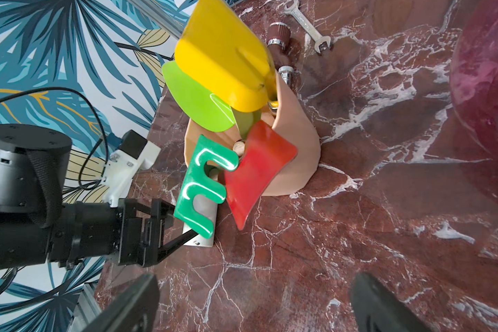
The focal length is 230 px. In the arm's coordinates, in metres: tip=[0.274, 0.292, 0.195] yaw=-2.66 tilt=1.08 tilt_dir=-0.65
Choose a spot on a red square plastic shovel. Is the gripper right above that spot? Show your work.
Red square plastic shovel: at (255, 178)
Where the gripper would land: (374, 282)
Offset right in the image: about -0.032 m
Offset up in the image: about 0.062 m
Image right, in the arm's axes = (cos(yaw), sin(yaw)) = (cos(-2.66), sin(-2.66)) = (-0.886, -0.463)
Image up, in the arm's axes = (-sin(yaw), cos(yaw)) = (0.463, -0.886)
Move = offset right * image right + offset up * image up = -0.032 * (-0.886, -0.463) + 0.062 * (0.463, -0.886) = (0.057, -0.040) m
Goal = tip + move = (0.274, 0.292) + (0.057, -0.040) = (0.331, 0.252) m
Length of the move = sqrt(0.057^2 + (-0.040)^2) = 0.070 m
Lined up (within 0.02 m)? 0.070 >= 0.02, so no
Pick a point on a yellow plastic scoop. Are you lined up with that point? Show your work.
Yellow plastic scoop: at (222, 54)
Where the gripper would land: (374, 282)
Offset right in the image: about -0.029 m
Offset up in the image: about 0.137 m
Image right, in the arm's axes = (cos(yaw), sin(yaw)) = (cos(-2.66), sin(-2.66)) = (-0.886, -0.463)
Image up, in the arm's axes = (-sin(yaw), cos(yaw)) = (0.463, -0.886)
Move = offset right * image right + offset up * image up = -0.029 * (-0.886, -0.463) + 0.137 * (0.463, -0.886) = (0.089, -0.108) m
Goal = tip + move = (0.274, 0.292) + (0.089, -0.108) = (0.363, 0.184) m
Length of the move = sqrt(0.089^2 + (-0.108)^2) = 0.140 m
Lined up (within 0.02 m)? 0.140 >= 0.02, so no
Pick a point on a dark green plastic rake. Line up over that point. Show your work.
Dark green plastic rake: at (205, 185)
Where the gripper would land: (374, 282)
Offset right in the image: about -0.082 m
Offset up in the image: about 0.067 m
Image right, in the arm's axes = (cos(yaw), sin(yaw)) = (cos(-2.66), sin(-2.66)) = (-0.886, -0.463)
Image up, in the arm's axes = (-sin(yaw), cos(yaw)) = (0.463, -0.886)
Move = offset right * image right + offset up * image up = -0.082 * (-0.886, -0.463) + 0.067 * (0.463, -0.886) = (0.104, -0.021) m
Goal = tip + move = (0.274, 0.292) + (0.104, -0.021) = (0.378, 0.271) m
Length of the move = sqrt(0.104^2 + (-0.021)^2) = 0.106 m
Already lined up (within 0.02 m)? 0.106 >= 0.02, so no
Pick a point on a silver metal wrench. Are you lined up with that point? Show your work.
Silver metal wrench: at (307, 27)
Where the gripper would land: (374, 282)
Offset right in the image: about -0.026 m
Offset up in the image: about 0.341 m
Image right, in the arm's axes = (cos(yaw), sin(yaw)) = (cos(-2.66), sin(-2.66)) = (-0.886, -0.463)
Image up, in the arm's axes = (-sin(yaw), cos(yaw)) = (0.463, -0.886)
Move = offset right * image right + offset up * image up = -0.026 * (-0.886, -0.463) + 0.341 * (0.463, -0.886) = (0.181, -0.290) m
Goal = tip + move = (0.274, 0.292) + (0.181, -0.290) = (0.455, 0.002) m
Length of the move = sqrt(0.181^2 + (-0.290)^2) = 0.342 m
Lined up (within 0.02 m)? 0.342 >= 0.02, so no
